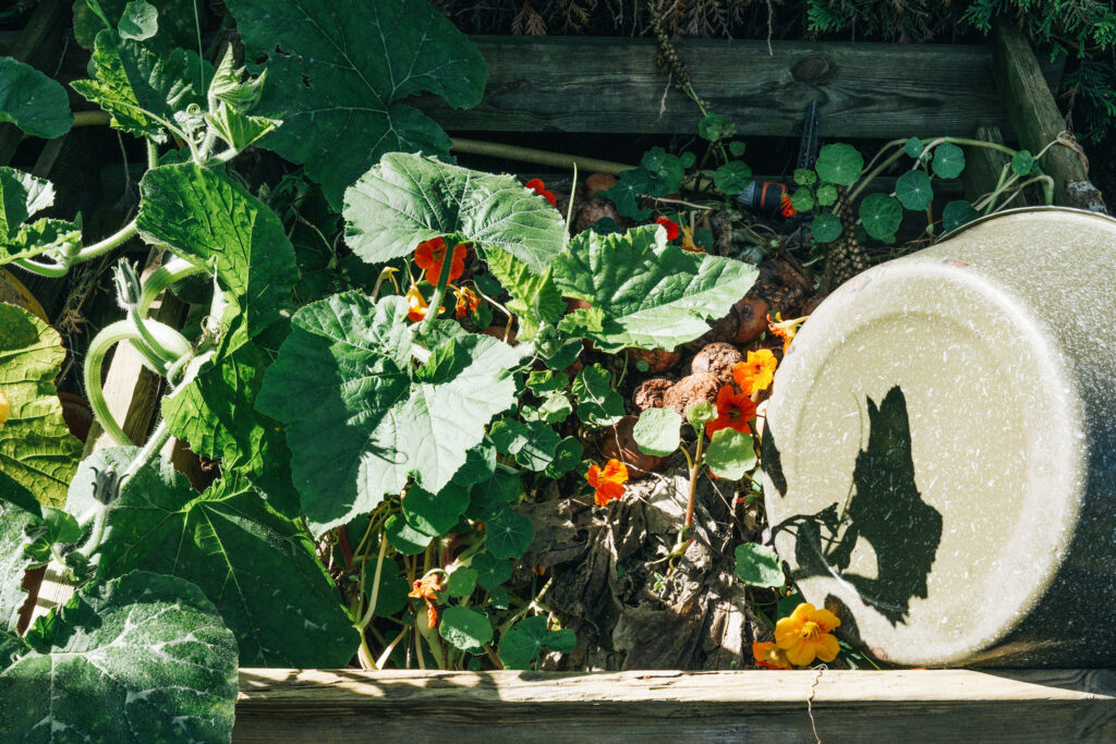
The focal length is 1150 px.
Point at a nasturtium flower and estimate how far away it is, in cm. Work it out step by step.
Location: (807, 635)
Edges: (775, 634), (836, 639)
Apparent span = sqrt((836 - 775)**2 + (639 - 634)**2) = 61 px
Real span ~ 5.3 cm
Depth = focal length * real span / apparent span = 1150 * 5.3 / 61 = 99.9 cm
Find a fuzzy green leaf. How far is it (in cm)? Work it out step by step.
Location: (645, 288)
Edges: (556, 283), (743, 292)
Apparent span = sqrt((743 - 556)**2 + (292 - 283)**2) = 187 px
Real span ~ 16.2 cm
Depth = focal length * real span / apparent span = 1150 * 16.2 / 187 = 99.6 cm
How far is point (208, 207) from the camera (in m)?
0.902
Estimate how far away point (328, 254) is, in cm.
123.1
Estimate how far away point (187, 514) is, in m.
0.949
